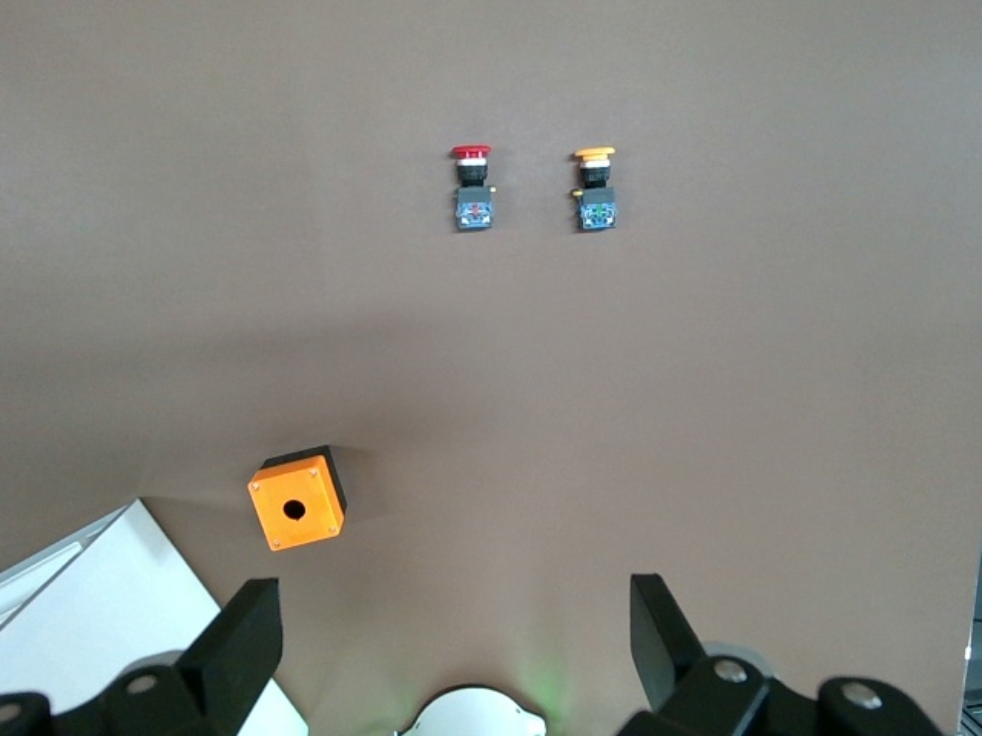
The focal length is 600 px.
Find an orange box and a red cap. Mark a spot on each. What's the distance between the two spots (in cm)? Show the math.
Orange box: pixel (295, 491), depth ≈ 58.7 cm
Red cap: pixel (465, 152), depth ≈ 56.0 cm
Offset in the image plane ≈ 36.8 cm
Depth offset = 58.7 − 56.0 = 2.7 cm
Straight-line distance = √(offset in the image plane² + depth offset²) = √(36.8² + 2.7²) = 36.9 cm
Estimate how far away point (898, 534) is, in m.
0.734
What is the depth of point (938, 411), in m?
0.698
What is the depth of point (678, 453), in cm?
68.1
